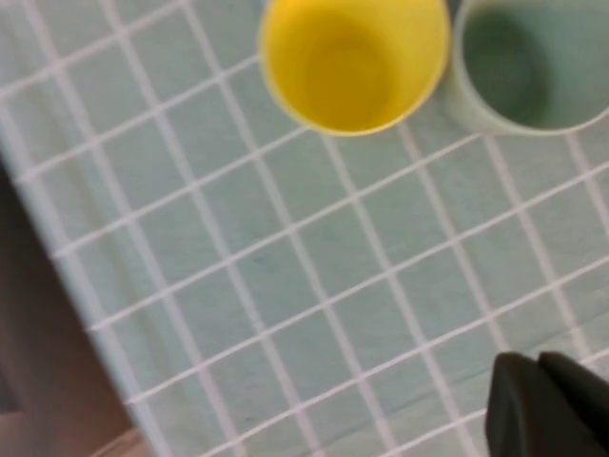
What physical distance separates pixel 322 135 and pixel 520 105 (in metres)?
0.111

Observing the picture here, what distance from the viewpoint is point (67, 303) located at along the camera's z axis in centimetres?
37.7

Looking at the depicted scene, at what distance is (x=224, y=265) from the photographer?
0.337 metres

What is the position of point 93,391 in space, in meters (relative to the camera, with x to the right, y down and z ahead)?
(-0.134, 0.102, 0.380)

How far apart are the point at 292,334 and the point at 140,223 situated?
0.111 metres

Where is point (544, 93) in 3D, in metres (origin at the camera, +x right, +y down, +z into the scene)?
(0.132, -0.076, 0.309)

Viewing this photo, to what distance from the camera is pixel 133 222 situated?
0.337m

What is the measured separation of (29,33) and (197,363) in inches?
8.43

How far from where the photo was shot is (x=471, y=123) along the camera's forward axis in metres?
0.286

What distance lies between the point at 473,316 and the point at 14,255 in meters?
0.286

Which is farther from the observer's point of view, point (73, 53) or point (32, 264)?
point (32, 264)

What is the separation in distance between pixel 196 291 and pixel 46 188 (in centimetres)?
10.6

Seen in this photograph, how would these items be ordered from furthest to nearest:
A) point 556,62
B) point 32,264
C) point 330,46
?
point 32,264 > point 330,46 > point 556,62

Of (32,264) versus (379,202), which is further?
(32,264)

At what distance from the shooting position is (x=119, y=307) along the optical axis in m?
0.340

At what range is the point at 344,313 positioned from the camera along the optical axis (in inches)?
13.26

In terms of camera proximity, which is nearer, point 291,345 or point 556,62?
point 556,62

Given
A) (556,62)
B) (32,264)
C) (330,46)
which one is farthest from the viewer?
(32,264)

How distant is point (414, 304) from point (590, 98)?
0.142 m

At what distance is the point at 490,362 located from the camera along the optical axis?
0.336 meters

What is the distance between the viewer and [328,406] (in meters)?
0.340

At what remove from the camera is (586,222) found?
12.98 inches

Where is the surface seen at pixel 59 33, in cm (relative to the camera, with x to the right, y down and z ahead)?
(-13.7, -11.7, 33.3)
